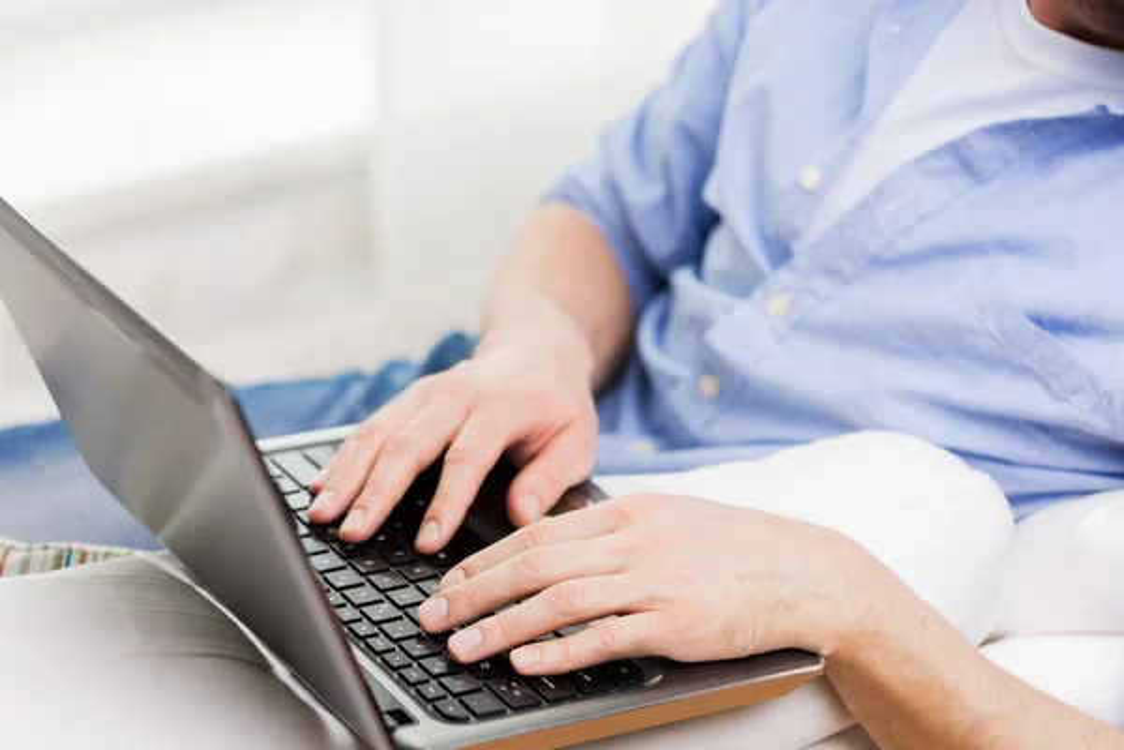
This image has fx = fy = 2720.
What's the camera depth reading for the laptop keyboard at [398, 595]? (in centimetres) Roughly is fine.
129 centimeters
